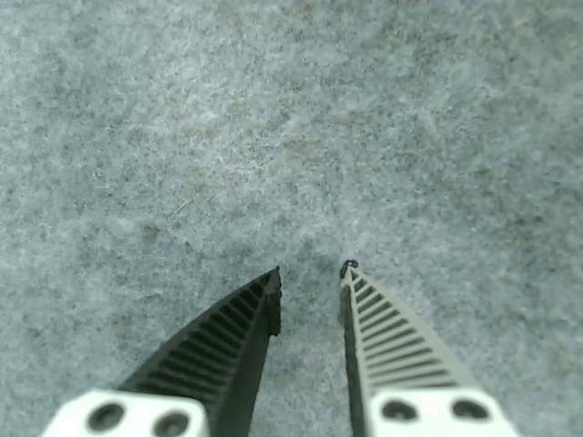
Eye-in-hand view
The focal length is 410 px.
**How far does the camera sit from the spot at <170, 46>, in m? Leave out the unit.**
0.141

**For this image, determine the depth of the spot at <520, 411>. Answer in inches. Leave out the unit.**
4.7

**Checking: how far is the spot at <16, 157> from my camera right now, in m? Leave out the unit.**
0.144

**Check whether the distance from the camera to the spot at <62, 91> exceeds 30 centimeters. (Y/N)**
N

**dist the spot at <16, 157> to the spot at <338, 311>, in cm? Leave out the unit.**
12.2

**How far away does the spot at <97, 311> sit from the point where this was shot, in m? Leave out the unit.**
0.135

